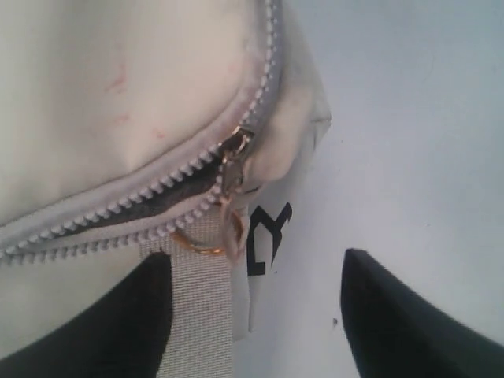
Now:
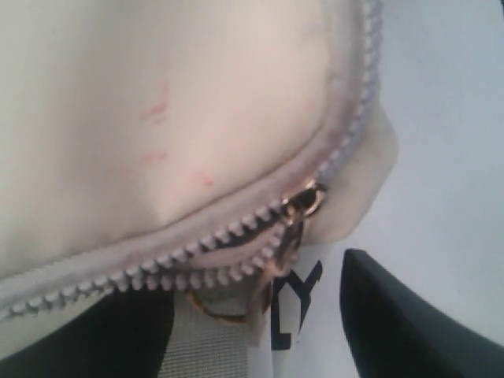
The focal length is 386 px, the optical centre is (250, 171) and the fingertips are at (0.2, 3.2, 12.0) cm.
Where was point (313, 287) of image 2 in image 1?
[284, 225]
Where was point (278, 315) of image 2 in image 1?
[253, 248]
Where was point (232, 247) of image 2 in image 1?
[189, 187]
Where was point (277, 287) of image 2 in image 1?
[252, 226]
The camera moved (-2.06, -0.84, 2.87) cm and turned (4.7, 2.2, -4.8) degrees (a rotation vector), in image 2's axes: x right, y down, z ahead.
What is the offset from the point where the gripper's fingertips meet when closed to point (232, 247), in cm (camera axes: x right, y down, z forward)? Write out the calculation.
In image 1: (189, 187)
Lens distortion: small
With the camera's turn undone = (189, 187) rotated by (-4.7, -2.2, 4.8) degrees = (171, 213)
Shift in x = 171 - 232 = -61 px
Pixels from centre = 171 - 250 = -79 px
Depth = (focal length * move right - pixels from centre * move ahead) / shift = (386 * (-2.06) - (-79) * 2.87) / (-61) = (-795.16 - (-226.73)) / (-61) = -568.43 / (-61) = 9.3 cm
Right of the camera = (x - centre x) * depth / focal length = (232 - 250) * 9.3 / 386 = -0.4 cm
Down from the camera = (y - centre y) * depth / focal length = (247 - 171) * 9.3 / 386 = 1.8 cm
Offset = (right, down, depth) - fingertips = (-0.4, 1.8, 9.3) - (0.2, 3.2, 12.0) = (-0.6, -1.4, -2.7) cm
Is that point where the fingertips would close? no
